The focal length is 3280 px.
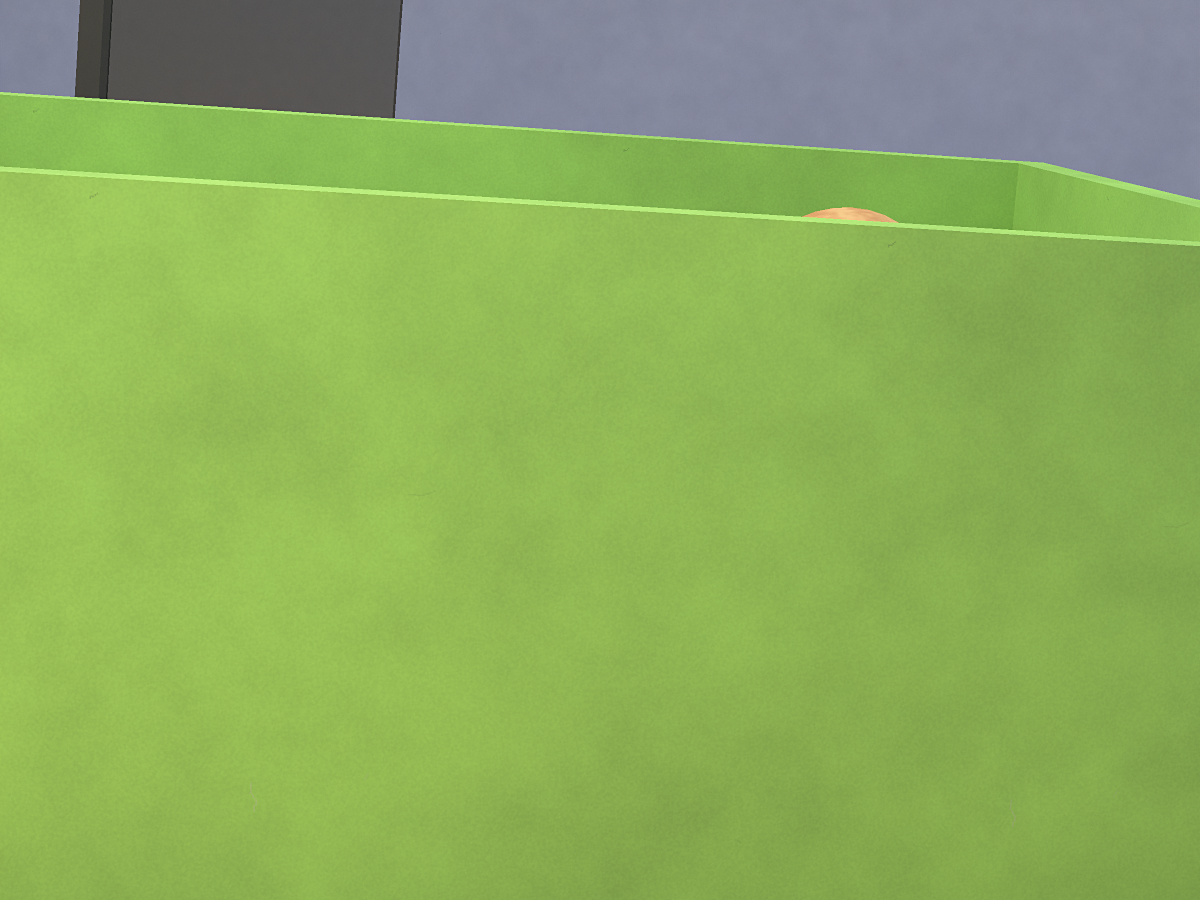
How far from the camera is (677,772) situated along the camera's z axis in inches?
30.86

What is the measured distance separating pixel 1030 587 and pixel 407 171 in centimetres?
31.6

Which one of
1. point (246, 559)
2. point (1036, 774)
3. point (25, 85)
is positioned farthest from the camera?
point (25, 85)

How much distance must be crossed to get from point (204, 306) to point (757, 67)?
3.937 metres

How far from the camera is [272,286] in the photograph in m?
0.744

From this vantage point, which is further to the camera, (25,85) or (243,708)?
(25,85)

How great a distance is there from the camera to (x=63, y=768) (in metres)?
0.752

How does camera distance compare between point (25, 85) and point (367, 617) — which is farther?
point (25, 85)

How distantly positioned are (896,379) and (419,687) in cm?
13.4

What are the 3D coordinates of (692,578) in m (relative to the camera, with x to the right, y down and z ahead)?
(0.022, 0.030, 0.777)

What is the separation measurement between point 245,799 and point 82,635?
0.180 feet

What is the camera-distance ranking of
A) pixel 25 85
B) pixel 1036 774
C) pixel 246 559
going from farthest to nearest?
pixel 25 85 → pixel 1036 774 → pixel 246 559

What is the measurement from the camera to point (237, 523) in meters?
0.751

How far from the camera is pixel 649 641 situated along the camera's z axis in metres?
0.777

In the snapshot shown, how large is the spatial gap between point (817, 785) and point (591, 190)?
0.310m

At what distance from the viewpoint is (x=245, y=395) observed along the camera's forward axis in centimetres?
74.7

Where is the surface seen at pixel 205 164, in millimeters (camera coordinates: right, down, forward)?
(-123, -89, 1022)

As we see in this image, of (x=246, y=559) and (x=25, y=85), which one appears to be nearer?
(x=246, y=559)

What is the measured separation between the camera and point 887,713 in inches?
31.21

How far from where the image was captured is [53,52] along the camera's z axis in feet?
16.341

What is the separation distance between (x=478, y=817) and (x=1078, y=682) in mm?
151

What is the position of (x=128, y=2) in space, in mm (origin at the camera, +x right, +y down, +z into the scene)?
(-157, -149, 1095)

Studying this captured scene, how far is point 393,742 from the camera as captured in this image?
0.768 metres
